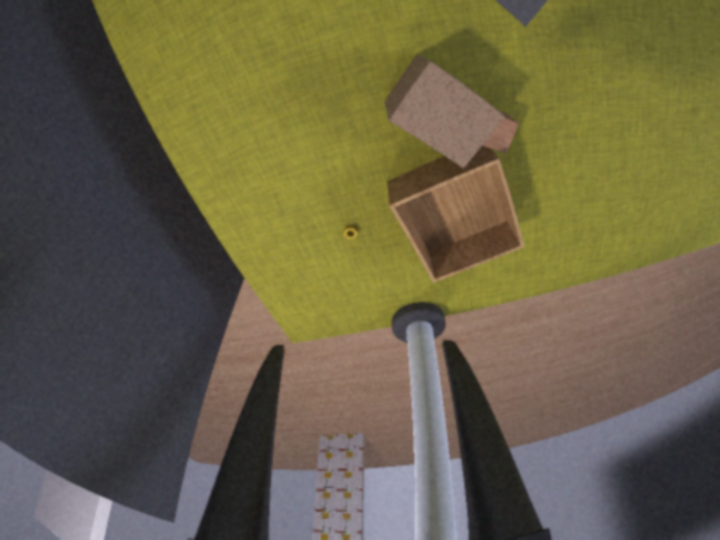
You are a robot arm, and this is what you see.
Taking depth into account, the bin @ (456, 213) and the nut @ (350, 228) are 13.5 cm apart.
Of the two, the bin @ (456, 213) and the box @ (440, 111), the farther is the bin.
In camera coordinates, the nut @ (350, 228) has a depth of 41.6 cm.
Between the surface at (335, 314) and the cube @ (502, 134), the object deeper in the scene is the surface at (335, 314).
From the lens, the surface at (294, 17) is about 25.5 cm away.
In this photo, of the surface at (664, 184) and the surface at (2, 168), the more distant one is the surface at (664, 184).
